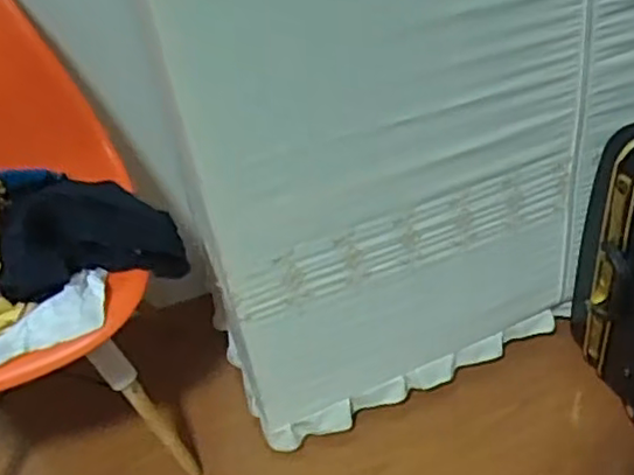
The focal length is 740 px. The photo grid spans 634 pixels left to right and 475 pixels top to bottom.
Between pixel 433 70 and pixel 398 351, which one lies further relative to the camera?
pixel 398 351

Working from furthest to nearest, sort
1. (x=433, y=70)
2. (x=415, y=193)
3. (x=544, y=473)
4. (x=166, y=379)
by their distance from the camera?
(x=166, y=379) → (x=544, y=473) → (x=415, y=193) → (x=433, y=70)

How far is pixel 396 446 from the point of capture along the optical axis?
1.34 m

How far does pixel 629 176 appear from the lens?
106.1cm

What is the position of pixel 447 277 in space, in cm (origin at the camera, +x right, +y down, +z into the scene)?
(22.5, 6.8, 125.0)

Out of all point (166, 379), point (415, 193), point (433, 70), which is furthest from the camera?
point (166, 379)

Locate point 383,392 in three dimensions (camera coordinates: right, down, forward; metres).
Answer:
(0.125, 0.287, 1.368)

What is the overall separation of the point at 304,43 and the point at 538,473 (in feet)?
2.75

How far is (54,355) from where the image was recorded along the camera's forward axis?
1.07 m

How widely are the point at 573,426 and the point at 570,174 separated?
1.580 feet

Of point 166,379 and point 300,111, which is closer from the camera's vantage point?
point 300,111

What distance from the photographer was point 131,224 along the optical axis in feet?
3.70

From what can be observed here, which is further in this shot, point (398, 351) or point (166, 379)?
point (166, 379)

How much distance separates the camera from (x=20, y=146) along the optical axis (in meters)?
1.28

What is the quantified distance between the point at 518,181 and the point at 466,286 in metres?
0.22

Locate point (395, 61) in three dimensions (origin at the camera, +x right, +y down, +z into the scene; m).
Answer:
(0.108, -0.243, 1.002)

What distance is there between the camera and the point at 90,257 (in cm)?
112.9

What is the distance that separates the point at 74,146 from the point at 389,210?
1.798ft

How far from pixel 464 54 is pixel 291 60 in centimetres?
24.1

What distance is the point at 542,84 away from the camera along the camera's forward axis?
3.510 feet

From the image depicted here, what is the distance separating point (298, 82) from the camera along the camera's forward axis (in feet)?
3.46

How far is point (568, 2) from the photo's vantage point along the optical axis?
1.00m

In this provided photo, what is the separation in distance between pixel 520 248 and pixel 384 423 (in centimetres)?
41.3
